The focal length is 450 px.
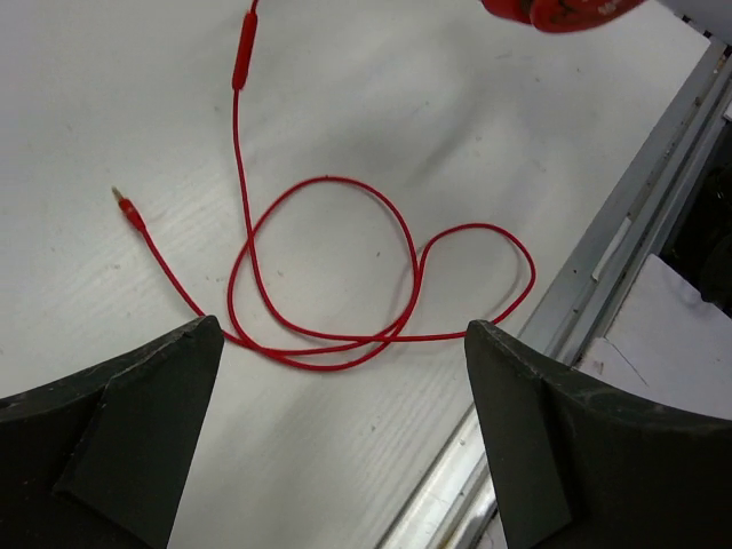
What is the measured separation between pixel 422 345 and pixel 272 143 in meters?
0.166

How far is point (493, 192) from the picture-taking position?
32.7cm

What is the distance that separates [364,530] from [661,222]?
0.323 metres

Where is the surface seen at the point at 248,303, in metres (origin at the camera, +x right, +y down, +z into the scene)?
(-0.062, 0.014, 0.255)

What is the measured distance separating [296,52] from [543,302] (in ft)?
0.845

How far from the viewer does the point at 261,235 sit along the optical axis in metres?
0.274

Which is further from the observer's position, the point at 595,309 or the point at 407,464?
the point at 595,309

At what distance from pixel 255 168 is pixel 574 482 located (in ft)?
0.859

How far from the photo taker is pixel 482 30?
0.400m

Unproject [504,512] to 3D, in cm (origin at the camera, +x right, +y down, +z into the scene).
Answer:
(3.7, 5.8, 11.1)

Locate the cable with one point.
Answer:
(326, 180)

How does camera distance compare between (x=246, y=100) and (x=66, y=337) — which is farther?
(x=246, y=100)

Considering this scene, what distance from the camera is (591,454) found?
0.069 metres

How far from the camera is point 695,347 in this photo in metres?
0.309

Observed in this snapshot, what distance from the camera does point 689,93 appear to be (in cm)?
43.7

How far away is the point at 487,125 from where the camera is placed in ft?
1.159

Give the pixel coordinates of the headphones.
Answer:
(561, 12)

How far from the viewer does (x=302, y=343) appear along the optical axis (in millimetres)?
252

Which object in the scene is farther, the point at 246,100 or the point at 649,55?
the point at 649,55
